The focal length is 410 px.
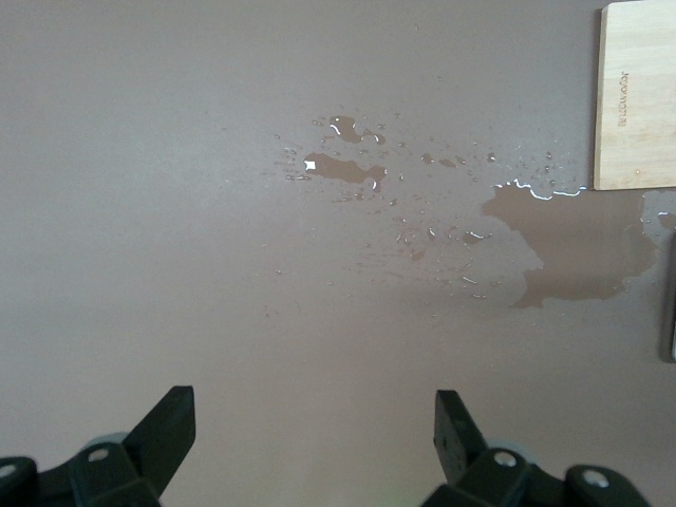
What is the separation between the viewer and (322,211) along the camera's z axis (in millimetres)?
601

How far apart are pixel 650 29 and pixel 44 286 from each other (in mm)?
939

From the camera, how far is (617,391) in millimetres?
624

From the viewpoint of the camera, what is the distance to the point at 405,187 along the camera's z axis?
1.935 ft

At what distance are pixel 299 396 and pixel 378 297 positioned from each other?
0.205m

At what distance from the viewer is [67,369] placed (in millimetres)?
660

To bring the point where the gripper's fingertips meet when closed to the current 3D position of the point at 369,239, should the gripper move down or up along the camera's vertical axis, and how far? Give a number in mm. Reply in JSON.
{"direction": "up", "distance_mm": 90}

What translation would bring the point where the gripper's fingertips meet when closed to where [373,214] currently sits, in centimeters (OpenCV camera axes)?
(5.7, -12.5, 43.4)

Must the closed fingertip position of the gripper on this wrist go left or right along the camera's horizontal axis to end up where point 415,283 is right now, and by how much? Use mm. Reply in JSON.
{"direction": "right", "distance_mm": 121}

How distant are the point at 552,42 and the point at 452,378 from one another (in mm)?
499

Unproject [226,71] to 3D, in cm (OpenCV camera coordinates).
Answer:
(-16.2, -26.4, 57.5)

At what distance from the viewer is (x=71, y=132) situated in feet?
1.961

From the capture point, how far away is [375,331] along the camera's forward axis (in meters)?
0.626

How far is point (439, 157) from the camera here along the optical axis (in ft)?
1.906

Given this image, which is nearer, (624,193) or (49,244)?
(624,193)

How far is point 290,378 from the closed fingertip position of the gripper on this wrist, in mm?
503

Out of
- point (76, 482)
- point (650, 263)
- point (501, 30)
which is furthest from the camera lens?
point (650, 263)

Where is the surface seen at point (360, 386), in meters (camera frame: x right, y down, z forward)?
(0.030, 0.201, 0.642)

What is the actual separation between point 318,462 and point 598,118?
66.2 centimetres

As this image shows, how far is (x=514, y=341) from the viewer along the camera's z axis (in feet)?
2.030

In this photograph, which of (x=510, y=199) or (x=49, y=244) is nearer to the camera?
(x=510, y=199)

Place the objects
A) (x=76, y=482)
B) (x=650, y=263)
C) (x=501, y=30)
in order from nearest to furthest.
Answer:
(x=76, y=482), (x=501, y=30), (x=650, y=263)

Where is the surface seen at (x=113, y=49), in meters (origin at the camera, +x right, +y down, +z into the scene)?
(-0.324, -0.297, 0.576)

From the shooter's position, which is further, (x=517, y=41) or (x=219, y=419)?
(x=219, y=419)

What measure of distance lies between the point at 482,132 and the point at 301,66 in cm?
26.9

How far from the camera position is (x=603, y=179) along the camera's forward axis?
1.837 ft

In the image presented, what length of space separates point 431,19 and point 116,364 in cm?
70.1
